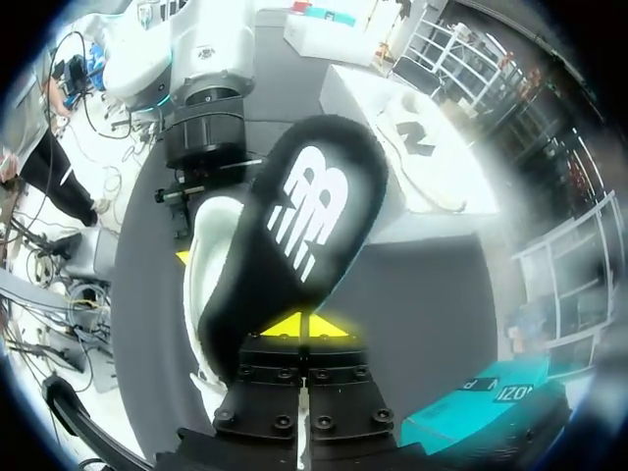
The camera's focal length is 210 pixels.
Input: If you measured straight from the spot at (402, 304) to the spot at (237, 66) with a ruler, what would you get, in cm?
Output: 35.8 cm
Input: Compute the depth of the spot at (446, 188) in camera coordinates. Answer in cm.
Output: 31.0 cm
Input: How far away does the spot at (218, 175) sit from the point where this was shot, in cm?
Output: 18.2 cm
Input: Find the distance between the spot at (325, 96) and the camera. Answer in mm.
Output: 385 mm
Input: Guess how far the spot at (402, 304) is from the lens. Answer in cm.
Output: 26.8 cm
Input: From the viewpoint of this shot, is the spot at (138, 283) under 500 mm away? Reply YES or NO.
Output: YES
